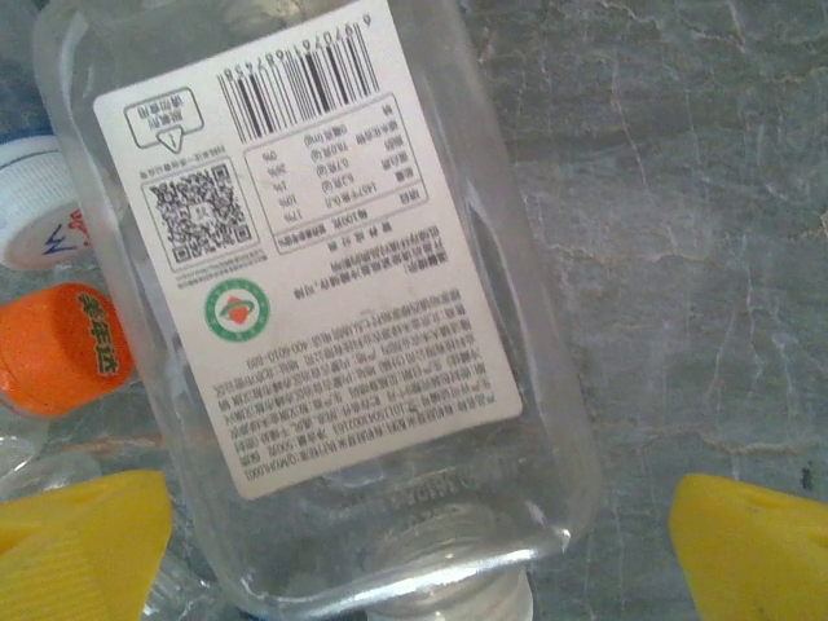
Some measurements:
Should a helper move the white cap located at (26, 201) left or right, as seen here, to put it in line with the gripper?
right
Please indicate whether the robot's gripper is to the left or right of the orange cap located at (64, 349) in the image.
right
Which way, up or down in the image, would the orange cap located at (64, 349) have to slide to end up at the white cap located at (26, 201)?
up
